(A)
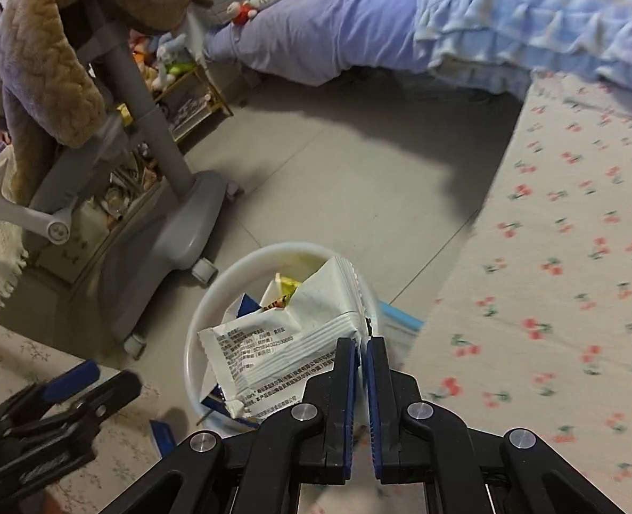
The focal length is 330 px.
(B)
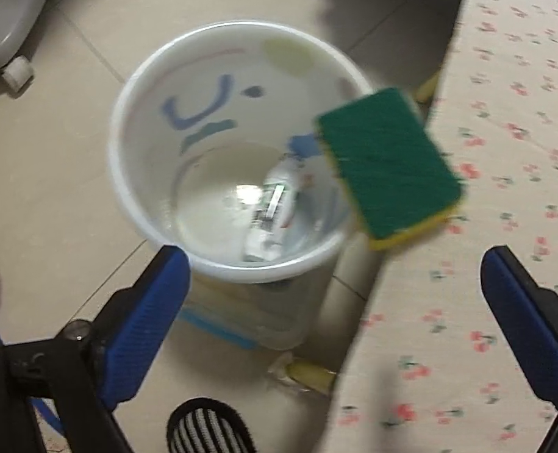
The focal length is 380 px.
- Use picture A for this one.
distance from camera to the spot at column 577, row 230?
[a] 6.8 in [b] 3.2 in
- a
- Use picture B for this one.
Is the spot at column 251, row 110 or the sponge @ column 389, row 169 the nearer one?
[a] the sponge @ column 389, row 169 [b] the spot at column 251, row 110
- a
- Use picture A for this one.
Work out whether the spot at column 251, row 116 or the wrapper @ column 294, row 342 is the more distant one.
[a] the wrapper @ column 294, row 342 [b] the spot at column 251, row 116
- b
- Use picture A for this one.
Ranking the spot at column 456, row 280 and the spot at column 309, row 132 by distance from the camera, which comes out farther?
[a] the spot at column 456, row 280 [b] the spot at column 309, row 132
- b
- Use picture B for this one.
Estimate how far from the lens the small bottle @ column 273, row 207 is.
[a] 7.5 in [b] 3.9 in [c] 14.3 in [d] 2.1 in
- c
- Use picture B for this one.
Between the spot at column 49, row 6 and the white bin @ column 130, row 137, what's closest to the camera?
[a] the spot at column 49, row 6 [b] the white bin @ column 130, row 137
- b
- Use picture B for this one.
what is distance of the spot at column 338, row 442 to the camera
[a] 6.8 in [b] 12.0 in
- a
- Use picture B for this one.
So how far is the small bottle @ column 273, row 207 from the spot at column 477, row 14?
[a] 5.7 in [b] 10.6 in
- b
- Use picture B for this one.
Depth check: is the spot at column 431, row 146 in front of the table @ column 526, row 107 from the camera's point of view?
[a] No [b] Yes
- b
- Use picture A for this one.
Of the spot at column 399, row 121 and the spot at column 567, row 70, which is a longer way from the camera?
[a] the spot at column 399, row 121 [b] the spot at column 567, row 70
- a
